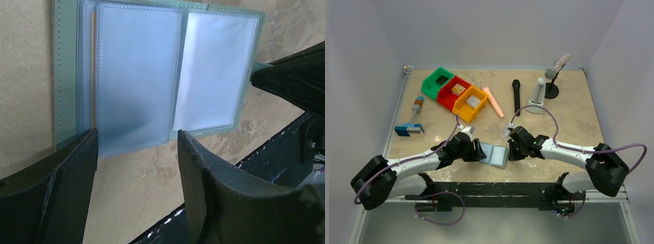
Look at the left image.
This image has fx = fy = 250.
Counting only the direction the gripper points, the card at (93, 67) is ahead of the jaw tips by 2.4 centimetres.
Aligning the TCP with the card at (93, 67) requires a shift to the left.
